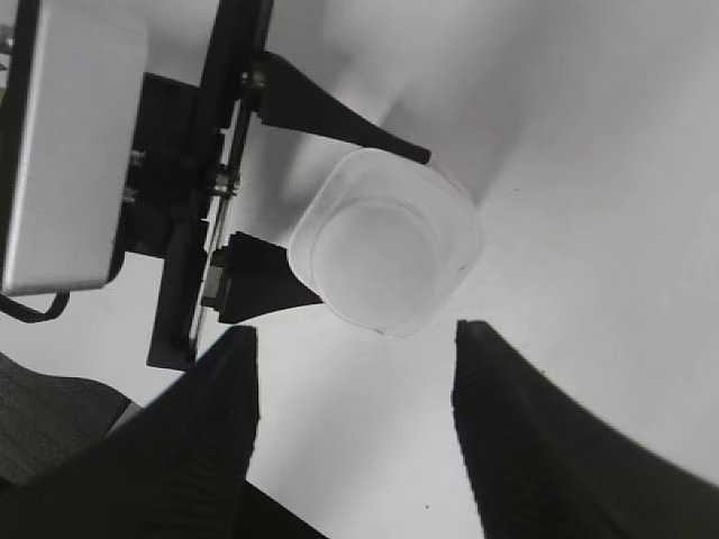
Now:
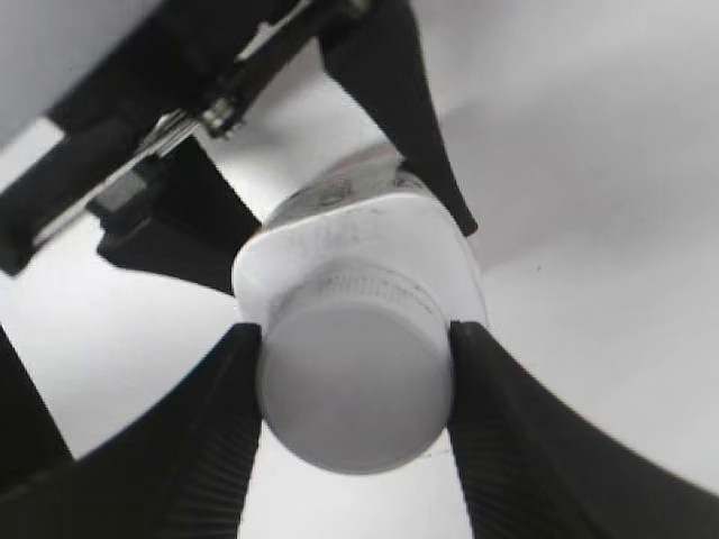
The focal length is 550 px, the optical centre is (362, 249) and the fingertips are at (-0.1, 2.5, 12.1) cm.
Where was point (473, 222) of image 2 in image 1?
[424, 151]
